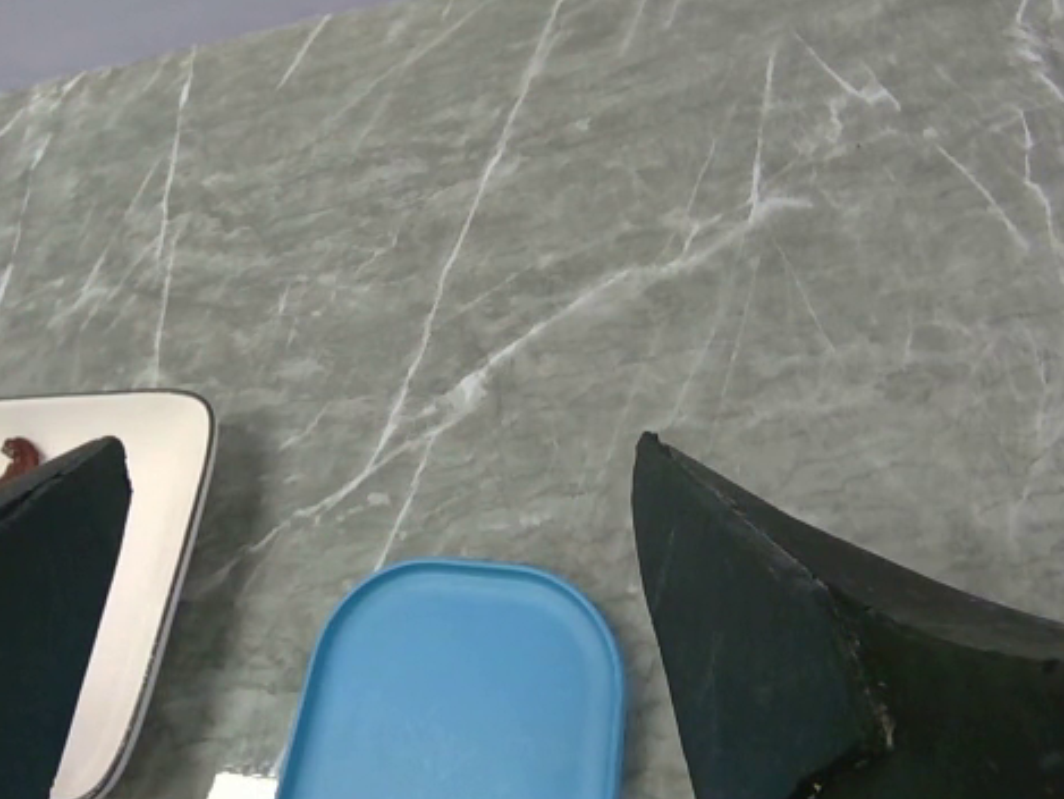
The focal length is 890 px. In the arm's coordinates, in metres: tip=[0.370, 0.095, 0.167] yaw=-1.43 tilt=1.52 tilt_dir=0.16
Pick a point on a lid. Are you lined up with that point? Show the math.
Lid: pixel (457, 722)
Where the gripper would land if it went straight down: (563, 701)
Offset right in the picture ≈ -0.034 m
Offset up in the picture ≈ -0.003 m
Picture right, in the arm's axes = (cos(yaw), sin(yaw)) = (cos(-1.43), sin(-1.43)) = (0.140, -0.990)
Picture up, in the arm's axes = (-sin(yaw), cos(yaw)) = (0.990, 0.140)
Move = offset right · picture right + offset up · picture up = -0.034 · (0.140, -0.990) + (-0.003) · (0.990, 0.140) = (-0.008, 0.033) m
Goal = tip + move = (0.370, 0.095) + (-0.008, 0.033) = (0.362, 0.128) m
Length of the move = √((-0.008)² + 0.033²) = 0.034 m
Lined up (within 0.02 m)? 0.034 ≥ 0.02, so no
